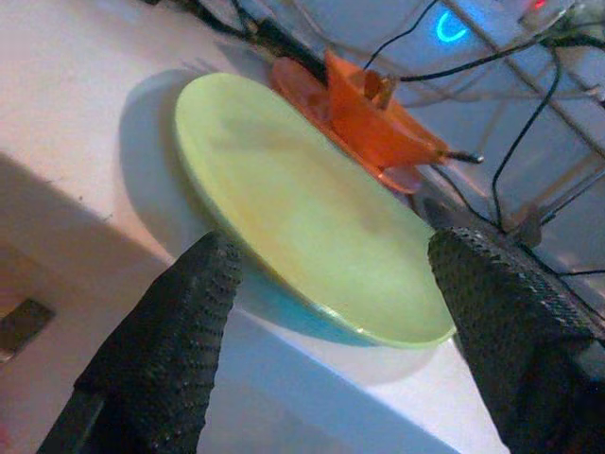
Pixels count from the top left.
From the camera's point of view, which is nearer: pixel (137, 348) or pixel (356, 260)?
pixel (137, 348)

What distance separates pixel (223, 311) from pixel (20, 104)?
roughly 13.7 centimetres

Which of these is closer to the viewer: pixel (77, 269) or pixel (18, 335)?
pixel (77, 269)

